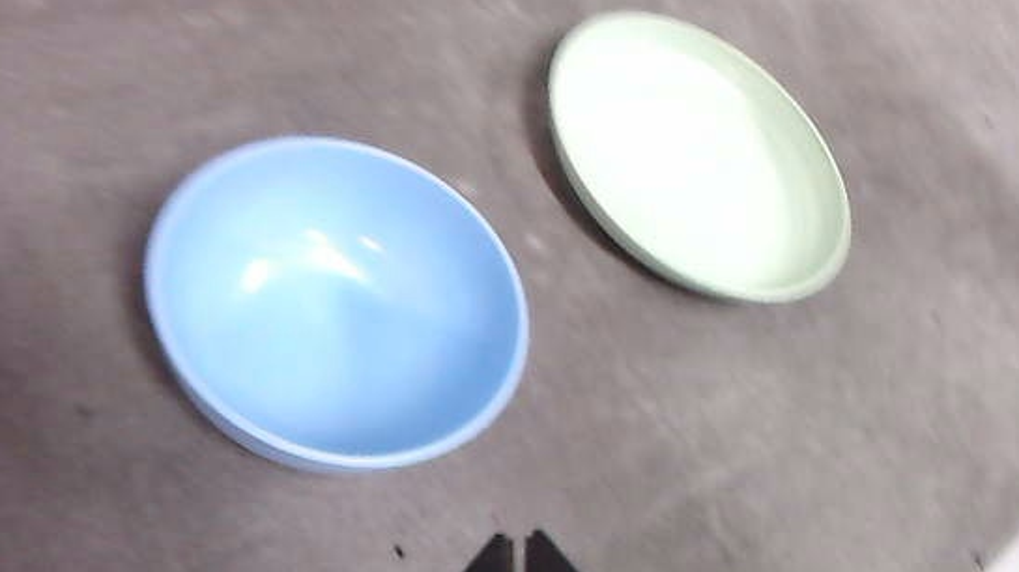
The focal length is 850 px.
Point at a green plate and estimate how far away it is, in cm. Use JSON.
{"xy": [698, 154], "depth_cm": 51.7}
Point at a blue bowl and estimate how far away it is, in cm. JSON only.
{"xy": [341, 301], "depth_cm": 35.3}
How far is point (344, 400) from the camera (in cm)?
33.4
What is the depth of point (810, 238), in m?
0.511
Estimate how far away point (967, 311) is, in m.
0.569
